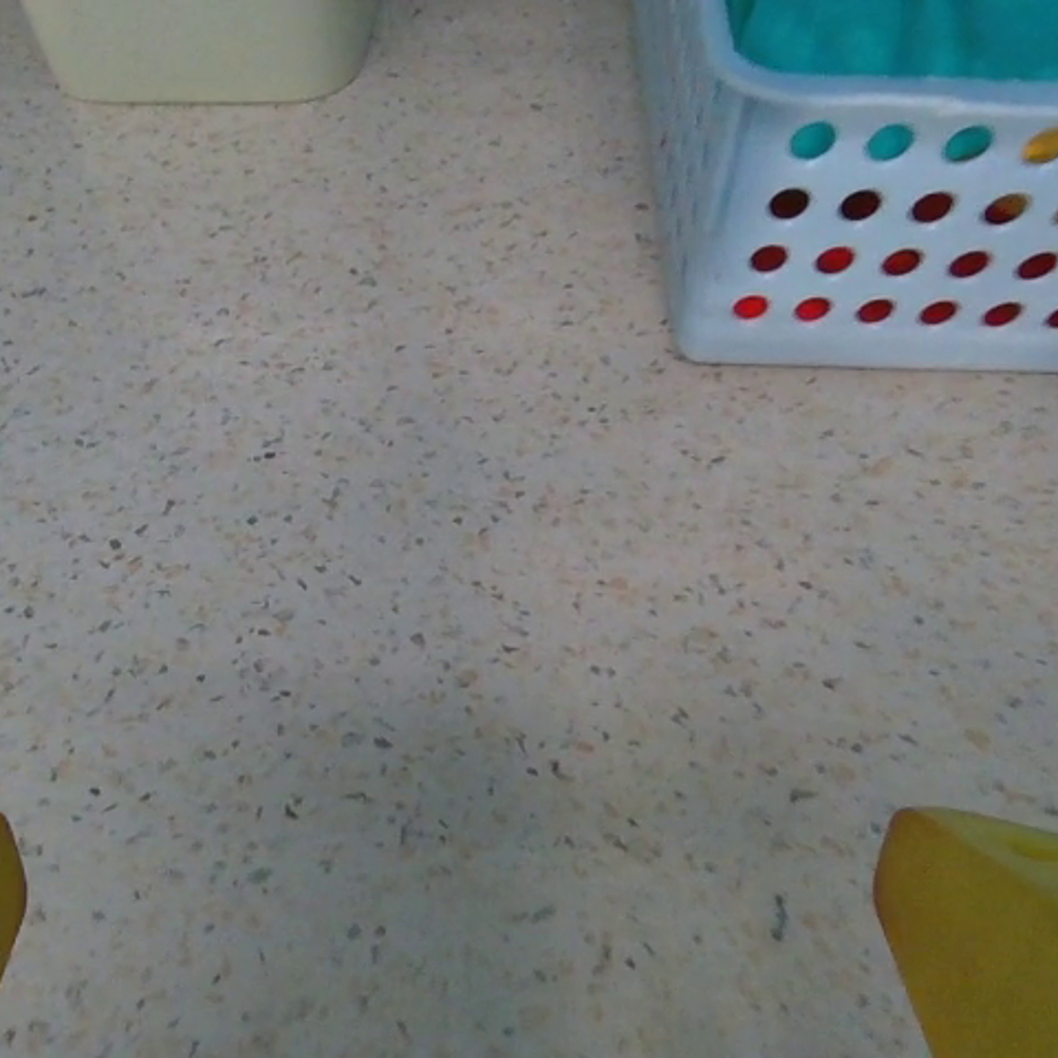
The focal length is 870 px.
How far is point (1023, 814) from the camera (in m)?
0.162
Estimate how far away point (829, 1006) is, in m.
0.146
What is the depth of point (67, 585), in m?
0.199
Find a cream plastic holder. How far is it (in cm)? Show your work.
Pixel: (199, 47)
Opposite edges: (42, 51), (366, 51)
Size in the image = 366 - 42 = 324 px
Real size ~ 11.6 cm
Distance = focal length * real size / size in the image = 870 * 11.6 / 324 = 31.1 cm
